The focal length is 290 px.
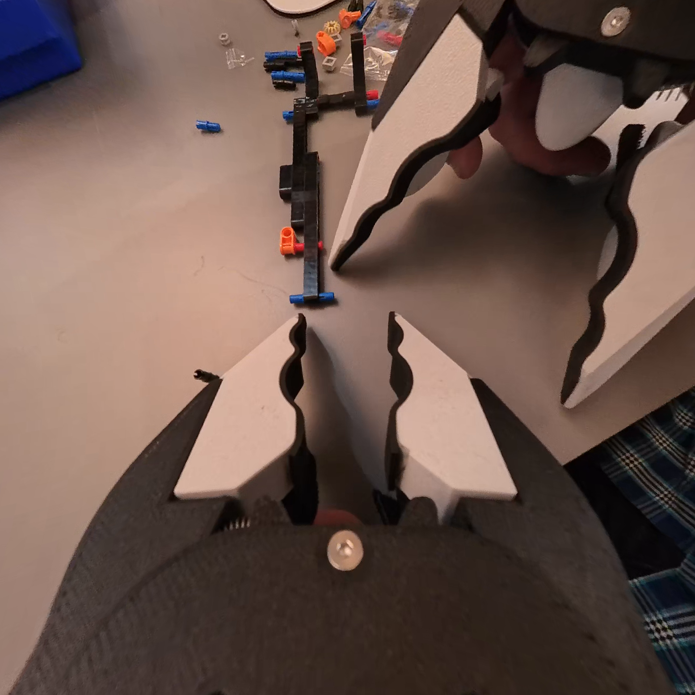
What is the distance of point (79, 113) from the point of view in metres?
0.222

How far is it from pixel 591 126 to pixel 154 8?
1.186 ft

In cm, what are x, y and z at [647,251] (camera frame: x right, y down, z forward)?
(9.2, -3.0, 9.0)

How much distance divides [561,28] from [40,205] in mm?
296

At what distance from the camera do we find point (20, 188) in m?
0.207

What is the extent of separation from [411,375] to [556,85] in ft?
0.374

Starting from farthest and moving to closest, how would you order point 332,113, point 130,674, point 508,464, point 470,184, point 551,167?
point 332,113
point 470,184
point 551,167
point 508,464
point 130,674

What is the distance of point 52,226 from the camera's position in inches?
7.65

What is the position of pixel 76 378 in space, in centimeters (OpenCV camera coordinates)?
(-15.1, 1.7, 16.2)

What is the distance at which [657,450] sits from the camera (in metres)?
0.157

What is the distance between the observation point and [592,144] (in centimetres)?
13.5

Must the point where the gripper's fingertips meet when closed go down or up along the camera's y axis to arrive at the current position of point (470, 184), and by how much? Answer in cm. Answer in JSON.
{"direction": "up", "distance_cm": 8.2}

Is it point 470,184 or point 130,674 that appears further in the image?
point 470,184

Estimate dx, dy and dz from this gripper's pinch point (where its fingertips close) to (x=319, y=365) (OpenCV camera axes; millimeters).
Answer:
(-15, 25, 0)

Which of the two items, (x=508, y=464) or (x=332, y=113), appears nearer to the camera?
(x=508, y=464)

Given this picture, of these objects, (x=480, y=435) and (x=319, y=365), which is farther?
(x=319, y=365)

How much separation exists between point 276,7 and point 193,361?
287 millimetres

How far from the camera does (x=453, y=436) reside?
7.4 centimetres

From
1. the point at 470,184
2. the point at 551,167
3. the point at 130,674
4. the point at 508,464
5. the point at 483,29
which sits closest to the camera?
the point at 130,674

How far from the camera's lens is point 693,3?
0.069 metres

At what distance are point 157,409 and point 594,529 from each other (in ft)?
0.579

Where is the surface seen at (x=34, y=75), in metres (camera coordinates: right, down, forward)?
(-0.242, -0.210, 0.225)

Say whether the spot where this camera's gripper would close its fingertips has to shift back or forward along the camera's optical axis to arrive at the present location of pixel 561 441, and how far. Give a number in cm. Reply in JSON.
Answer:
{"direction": "back", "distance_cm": 2.0}

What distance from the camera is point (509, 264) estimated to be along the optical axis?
15.7 cm

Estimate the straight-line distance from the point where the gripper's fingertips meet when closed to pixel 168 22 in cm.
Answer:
31.1

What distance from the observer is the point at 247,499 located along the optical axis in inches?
2.49

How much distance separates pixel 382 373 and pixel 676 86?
13.3 cm
